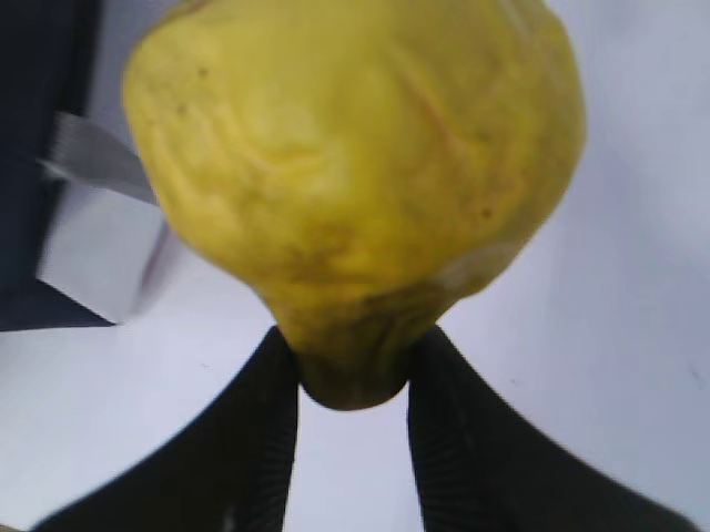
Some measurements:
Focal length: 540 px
Of the pair pixel 566,415 and pixel 366,255, the one farther out is pixel 566,415.
When pixel 693,315 and pixel 459,377 are compared by distance to the camera, the closer is pixel 459,377.
The distance between the lens and pixel 560,343 is 287 millimeters.
From the camera's viewpoint, the farther of pixel 179,36 and pixel 569,298 is pixel 569,298.
